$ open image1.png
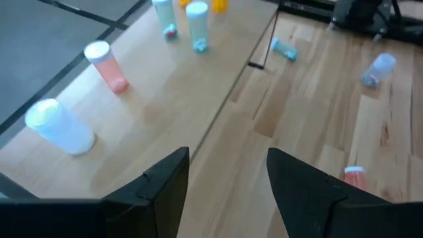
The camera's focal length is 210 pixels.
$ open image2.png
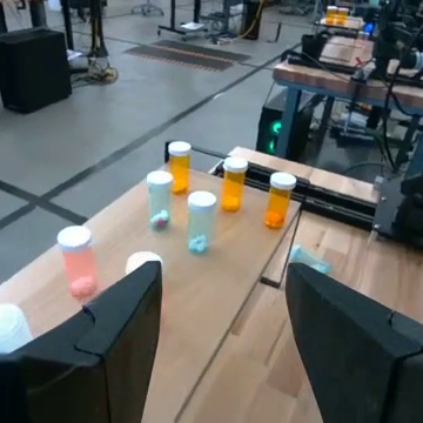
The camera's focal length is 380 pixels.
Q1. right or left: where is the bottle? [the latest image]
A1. right

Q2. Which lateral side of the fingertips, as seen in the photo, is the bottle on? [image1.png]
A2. left

